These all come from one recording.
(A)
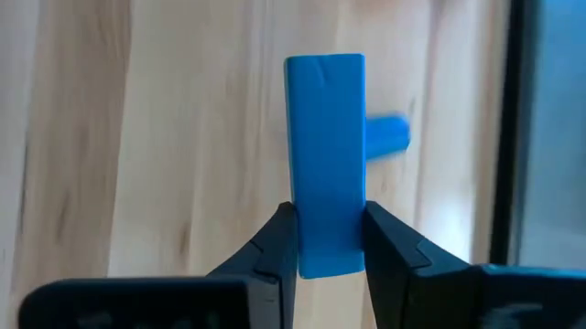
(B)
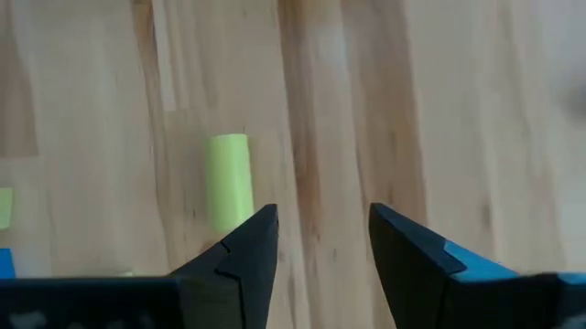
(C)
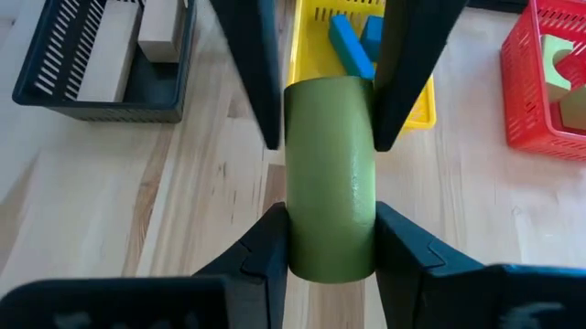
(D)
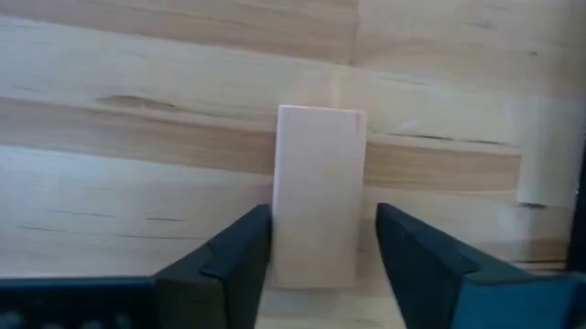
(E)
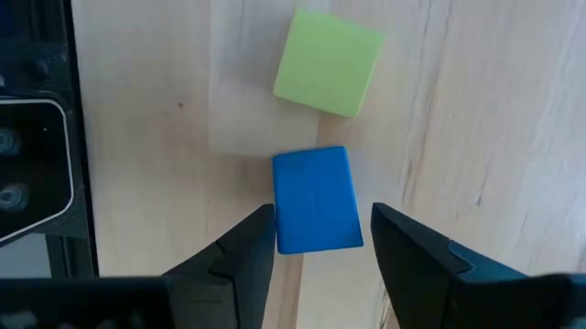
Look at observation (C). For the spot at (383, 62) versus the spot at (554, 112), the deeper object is the spot at (554, 112).
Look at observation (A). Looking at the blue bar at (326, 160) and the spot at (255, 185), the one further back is the spot at (255, 185).
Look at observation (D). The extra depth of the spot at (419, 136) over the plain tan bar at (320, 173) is 0.9 inches.
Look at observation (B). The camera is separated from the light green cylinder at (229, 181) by 7.2 inches.
